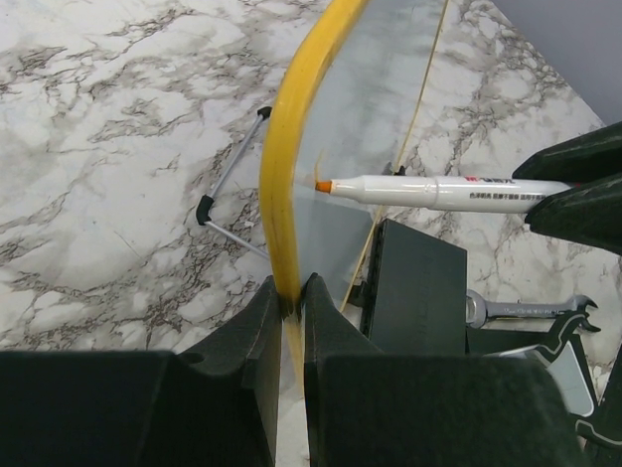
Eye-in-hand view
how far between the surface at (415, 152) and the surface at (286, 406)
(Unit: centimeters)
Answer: 32.2 cm
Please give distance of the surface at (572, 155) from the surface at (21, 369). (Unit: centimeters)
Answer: 13.3 cm
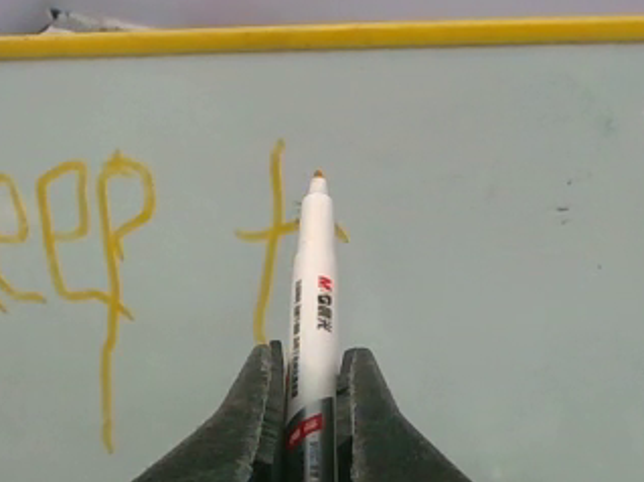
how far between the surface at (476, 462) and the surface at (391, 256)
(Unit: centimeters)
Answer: 7.5 cm
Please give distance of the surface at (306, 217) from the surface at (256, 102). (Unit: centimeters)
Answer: 5.1 cm
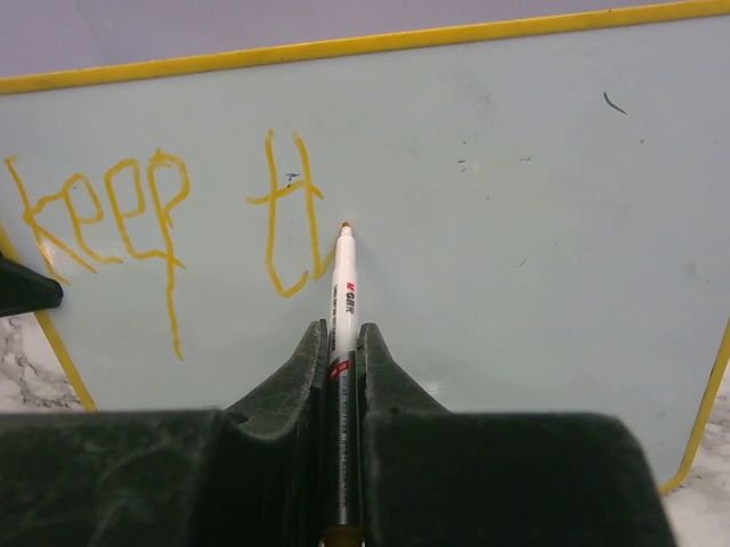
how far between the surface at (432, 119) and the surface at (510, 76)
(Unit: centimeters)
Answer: 3.4 cm
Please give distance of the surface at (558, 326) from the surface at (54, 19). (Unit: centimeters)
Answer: 71.2 cm
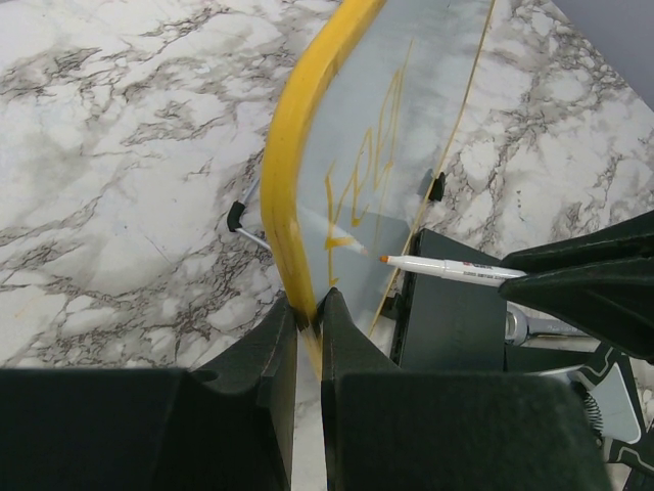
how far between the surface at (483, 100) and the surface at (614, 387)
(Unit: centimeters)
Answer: 35.5 cm
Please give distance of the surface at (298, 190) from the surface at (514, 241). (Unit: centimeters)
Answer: 41.8 cm
